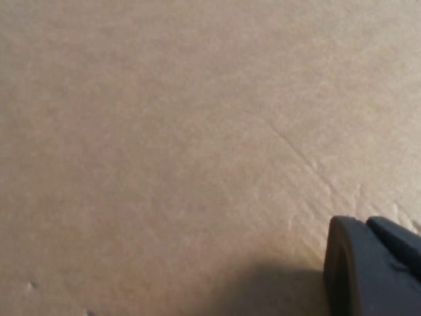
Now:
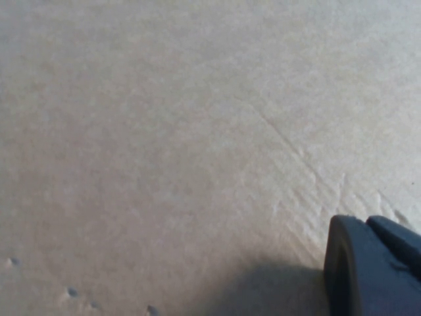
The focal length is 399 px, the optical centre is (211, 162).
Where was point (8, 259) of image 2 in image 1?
[28, 283]
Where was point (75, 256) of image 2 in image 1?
[93, 278]
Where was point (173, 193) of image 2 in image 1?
[187, 211]
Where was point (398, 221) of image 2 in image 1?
[415, 230]
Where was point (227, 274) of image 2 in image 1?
[244, 291]
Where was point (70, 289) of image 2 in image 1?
[89, 311]
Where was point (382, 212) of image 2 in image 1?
[398, 222]
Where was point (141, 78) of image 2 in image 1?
[153, 97]
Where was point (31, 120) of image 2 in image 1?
[47, 144]
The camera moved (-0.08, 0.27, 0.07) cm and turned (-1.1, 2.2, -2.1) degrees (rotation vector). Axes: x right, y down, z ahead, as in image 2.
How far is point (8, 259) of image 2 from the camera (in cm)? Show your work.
Match in image 1: (28, 283)
Lens distortion: small
Corrected for the turn = (28, 283) rotated by (1.1, -2.2, 2.1) degrees = (6, 270)
Shift in y = 270 - 259 = 11 px
Pixels from centre = 270 - 162 = 108 px
Depth = (focal length * move down - pixels from centre * move ahead) / shift = (399 * 0.27 - 108 * 0.07) / 11 = (107.73 - 7.56) / 11 = 100.17 / 11 = 9.1 cm
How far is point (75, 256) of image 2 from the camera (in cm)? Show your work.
Match in image 1: (93, 278)
Lens distortion: small
Corrected for the turn = (93, 278) rotated by (1.1, -2.2, 2.1) degrees = (73, 266)
Shift in y = 266 - 256 = 10 px
Pixels from centre = 266 - 162 = 104 px
Depth = (focal length * move down - pixels from centre * move ahead) / shift = (399 * 0.27 - 104 * 0.07) / 10 = (107.73 - 7.28) / 10 = 100.45 / 10 = 10.0 cm
